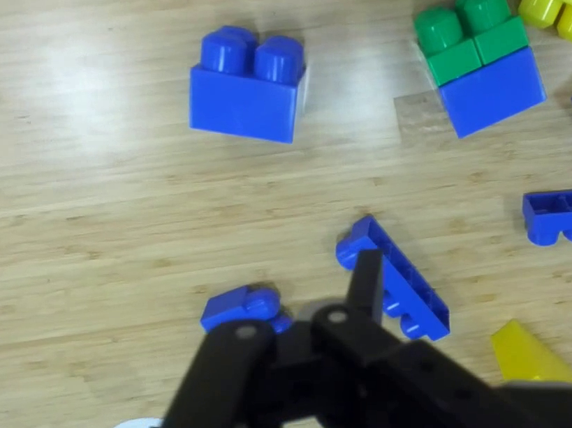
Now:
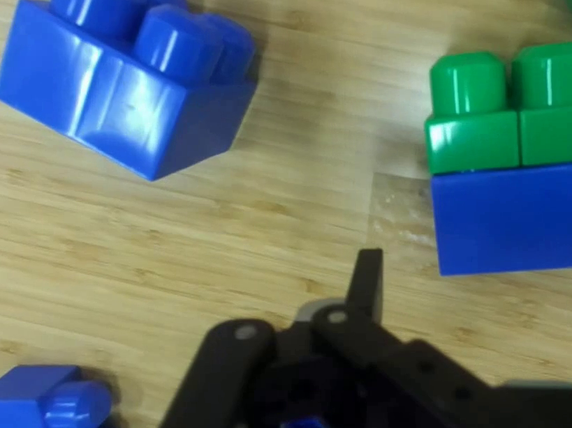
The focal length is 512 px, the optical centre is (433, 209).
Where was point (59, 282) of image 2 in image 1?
[220, 236]
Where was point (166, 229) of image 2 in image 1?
[277, 178]
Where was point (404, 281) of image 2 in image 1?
[431, 157]
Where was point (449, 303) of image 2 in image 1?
[462, 161]
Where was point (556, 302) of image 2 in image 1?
[524, 137]
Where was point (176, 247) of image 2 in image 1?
[287, 187]
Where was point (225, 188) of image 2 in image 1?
[306, 140]
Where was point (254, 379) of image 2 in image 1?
on the gripper
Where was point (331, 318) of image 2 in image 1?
on the gripper
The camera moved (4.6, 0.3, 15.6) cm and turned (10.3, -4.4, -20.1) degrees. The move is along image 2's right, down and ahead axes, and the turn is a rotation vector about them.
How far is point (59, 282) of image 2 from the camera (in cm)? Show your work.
Match in image 1: (220, 236)
Lens distortion: small
Without the rotation = (220, 236) rotated by (-10.3, 4.4, 20.1) degrees = (250, 258)
Disparity in x = 250 − 59 = 191 px
Pixels from centre = 250 − 433 = -183 px
Depth = (focal length × move right − pixels from centre × move ahead) / disparity = (512 × 4.6 − (-183) × 15.6) / 191 = (2355.2 − (-2854.8)) / 191 = 5210 / 191 = 27.3 cm
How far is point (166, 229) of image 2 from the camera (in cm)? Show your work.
Match in image 1: (277, 178)
Lens distortion: small
Without the rotation = (277, 178) rotated by (-10.3, 4.4, 20.1) degrees = (323, 224)
Disparity in x = 323 − 166 = 157 px
Pixels from centre = 323 − 433 = -110 px
Depth = (focal length × move right − pixels from centre × move ahead) / disparity = (512 × 4.6 − (-110) × 15.6) / 157 = (2355.2 − (-1716)) / 157 = 4071.2 / 157 = 25.9 cm
